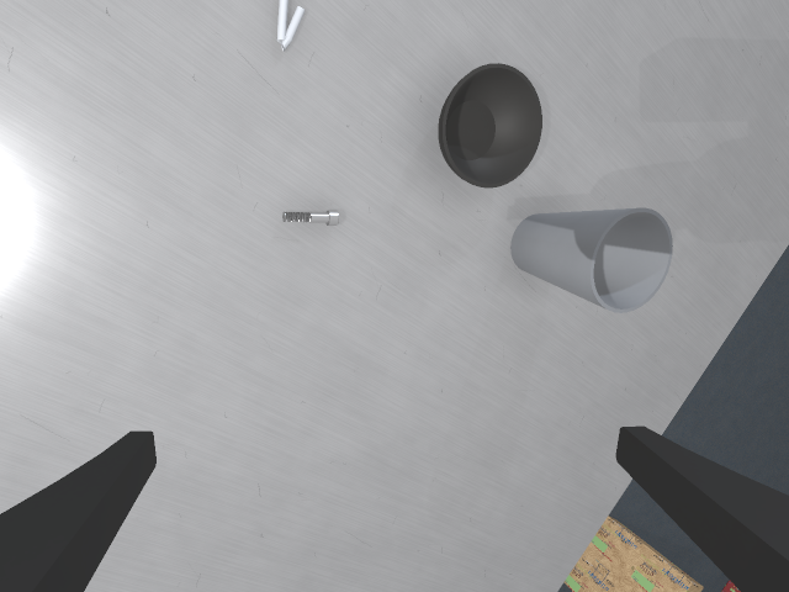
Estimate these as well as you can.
Is the gripper to the left of the bolt in the image? No
Along the approach direction, how far is the bolt past the fingertips (centimetres)? Tell me briefly. The bolt is 29.4 centimeters ahead.
In end-effector terms, how much left/right and up/down until the tool tip points at the bowl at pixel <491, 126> (centimetres)? Tell me briefly. 12.8 centimeters to the right and 9.1 centimeters up, roughly.
sideways and vertical correction to aim the gripper at pixel <188, 484> (centimetres)? Use a full sentence. 13.1 centimeters to the left and 20.4 centimeters down should do it.
Say the move that gets the fingers lined up with pixel <247, 188>. I need it in centimetres. Tell me briefly. Shift it 7.4 centimeters to the left and 4.1 centimeters up.
